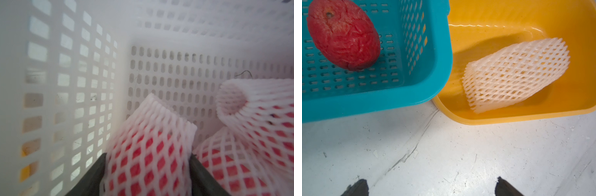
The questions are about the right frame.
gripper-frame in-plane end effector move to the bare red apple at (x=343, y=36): left 8.9cm / up 9.4cm
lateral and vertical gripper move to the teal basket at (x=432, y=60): left 0.1cm / up 7.7cm
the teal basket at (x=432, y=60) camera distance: 10.0cm
